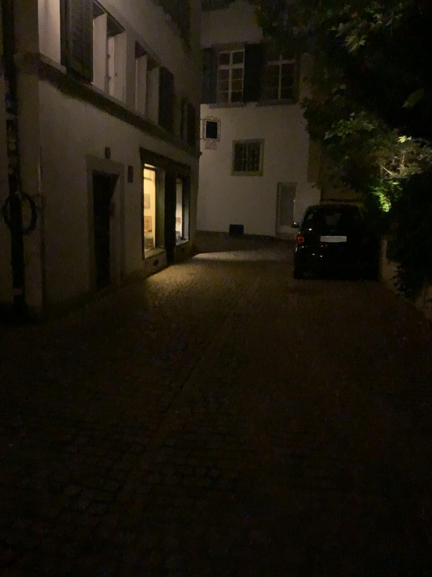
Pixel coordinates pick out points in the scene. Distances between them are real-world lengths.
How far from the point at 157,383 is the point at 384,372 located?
6.74 feet

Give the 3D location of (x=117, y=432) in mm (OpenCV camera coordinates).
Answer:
(-649, 995, 3180)

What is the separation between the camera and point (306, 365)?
180 inches

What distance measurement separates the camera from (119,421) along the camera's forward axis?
3.34 m

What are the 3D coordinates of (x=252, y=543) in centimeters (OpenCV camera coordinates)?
(17, 118, 218)

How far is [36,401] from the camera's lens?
141 inches

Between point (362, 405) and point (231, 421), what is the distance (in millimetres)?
1030

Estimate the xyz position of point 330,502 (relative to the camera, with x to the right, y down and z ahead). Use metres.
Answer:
(0.59, 1.13, 2.47)

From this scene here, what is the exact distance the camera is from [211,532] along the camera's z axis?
88.0 inches

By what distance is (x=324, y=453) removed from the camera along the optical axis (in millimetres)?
2959

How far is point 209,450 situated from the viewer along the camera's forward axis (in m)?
2.99

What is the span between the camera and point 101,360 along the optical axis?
4527mm

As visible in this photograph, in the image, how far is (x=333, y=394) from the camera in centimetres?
386

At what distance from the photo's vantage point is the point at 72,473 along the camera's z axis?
2695 millimetres
